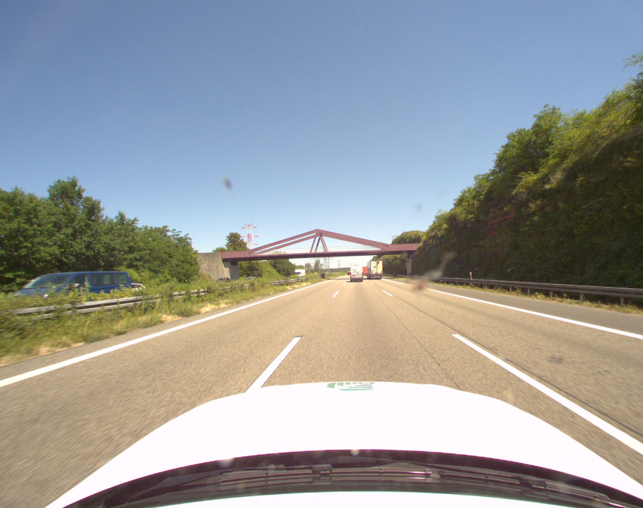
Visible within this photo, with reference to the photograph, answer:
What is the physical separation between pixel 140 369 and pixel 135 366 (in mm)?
223

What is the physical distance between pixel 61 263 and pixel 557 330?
165 ft

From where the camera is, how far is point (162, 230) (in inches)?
2265

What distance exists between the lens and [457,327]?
756 cm

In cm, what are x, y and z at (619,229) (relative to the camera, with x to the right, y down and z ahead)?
(1434, -118, 1303)

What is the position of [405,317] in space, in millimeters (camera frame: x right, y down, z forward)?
(2818, 2080, 9429)

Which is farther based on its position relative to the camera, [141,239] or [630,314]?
[141,239]

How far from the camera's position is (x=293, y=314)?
11010 millimetres

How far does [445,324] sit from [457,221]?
33838 mm

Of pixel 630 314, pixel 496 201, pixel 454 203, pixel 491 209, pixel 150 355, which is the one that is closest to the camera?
pixel 150 355

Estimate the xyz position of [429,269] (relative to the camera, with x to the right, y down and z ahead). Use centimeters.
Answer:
(1770, 251, 4653)

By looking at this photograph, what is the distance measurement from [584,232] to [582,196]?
92.5 inches

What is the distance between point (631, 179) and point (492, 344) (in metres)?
14.6

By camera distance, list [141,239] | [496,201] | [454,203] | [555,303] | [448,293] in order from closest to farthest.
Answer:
[555,303], [448,293], [496,201], [454,203], [141,239]

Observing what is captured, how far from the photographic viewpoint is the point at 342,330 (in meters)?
7.61

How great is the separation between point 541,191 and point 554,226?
161 inches

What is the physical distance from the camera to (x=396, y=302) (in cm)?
1453

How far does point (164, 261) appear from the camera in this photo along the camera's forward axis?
49.6 metres

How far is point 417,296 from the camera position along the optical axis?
57.1 feet

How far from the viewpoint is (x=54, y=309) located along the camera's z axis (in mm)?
8114

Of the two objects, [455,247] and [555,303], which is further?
[455,247]

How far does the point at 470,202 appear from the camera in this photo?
34357 mm

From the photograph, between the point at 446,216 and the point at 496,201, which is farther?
the point at 446,216
